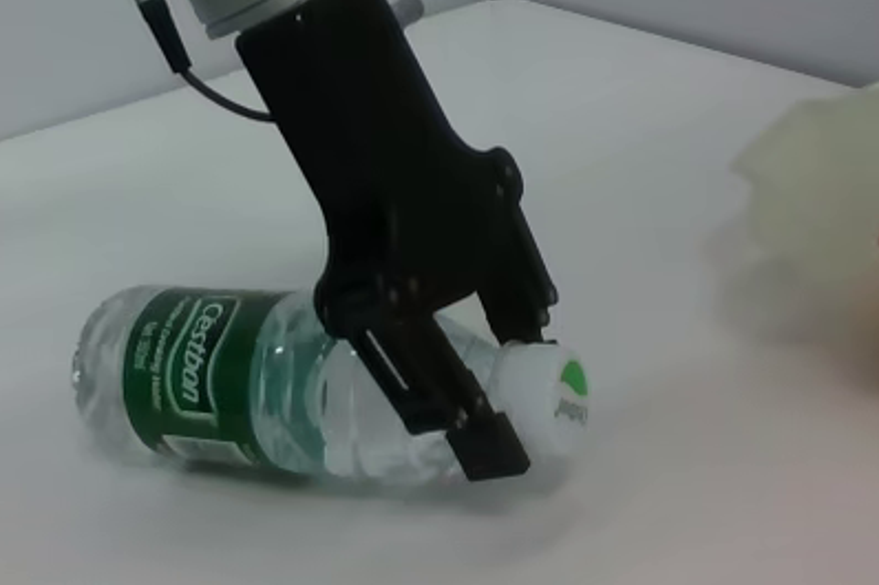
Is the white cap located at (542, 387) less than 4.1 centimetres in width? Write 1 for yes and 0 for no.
1
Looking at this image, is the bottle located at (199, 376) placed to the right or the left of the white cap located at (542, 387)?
Left
